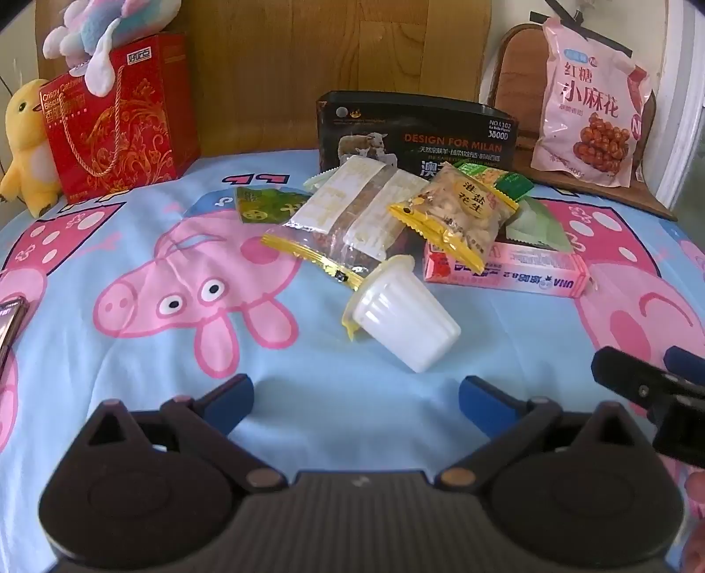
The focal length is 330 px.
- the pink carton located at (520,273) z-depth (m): 0.19
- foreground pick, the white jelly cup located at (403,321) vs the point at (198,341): white jelly cup located at (403,321)
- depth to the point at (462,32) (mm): 315
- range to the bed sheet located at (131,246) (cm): 23
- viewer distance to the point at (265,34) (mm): 314
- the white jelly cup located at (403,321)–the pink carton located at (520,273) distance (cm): 10
